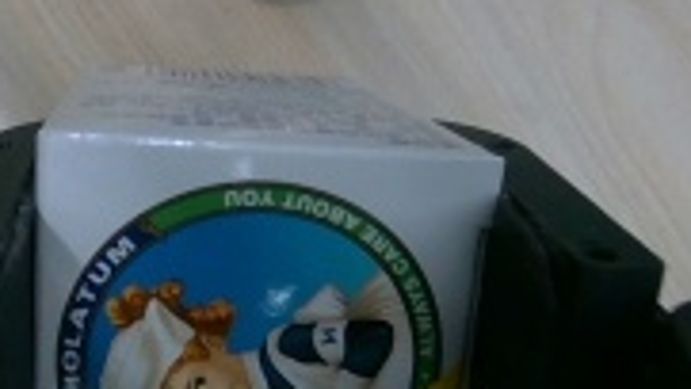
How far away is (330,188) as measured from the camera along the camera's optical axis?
8.1cm

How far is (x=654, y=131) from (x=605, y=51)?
2.5cm

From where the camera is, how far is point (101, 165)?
7.6 cm

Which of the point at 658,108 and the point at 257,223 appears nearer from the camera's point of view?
the point at 257,223

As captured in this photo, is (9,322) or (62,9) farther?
(62,9)

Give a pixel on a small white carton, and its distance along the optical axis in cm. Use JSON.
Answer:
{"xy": [250, 341], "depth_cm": 8.2}

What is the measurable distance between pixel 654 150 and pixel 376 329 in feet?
0.57

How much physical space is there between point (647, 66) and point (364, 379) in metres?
0.18

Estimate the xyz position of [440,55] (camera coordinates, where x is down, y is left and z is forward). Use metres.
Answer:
(-0.036, -0.023, 0.221)

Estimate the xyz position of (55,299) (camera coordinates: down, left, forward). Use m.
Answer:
(0.010, 0.028, 0.078)

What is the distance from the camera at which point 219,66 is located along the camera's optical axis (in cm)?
20.3

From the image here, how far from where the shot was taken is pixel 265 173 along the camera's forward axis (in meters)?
0.08

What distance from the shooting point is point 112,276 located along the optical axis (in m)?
0.08

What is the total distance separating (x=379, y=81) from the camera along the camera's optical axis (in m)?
0.22

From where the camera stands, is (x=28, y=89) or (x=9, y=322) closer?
(x=9, y=322)

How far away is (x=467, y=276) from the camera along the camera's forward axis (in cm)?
8.7

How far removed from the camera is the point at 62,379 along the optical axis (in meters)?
0.08
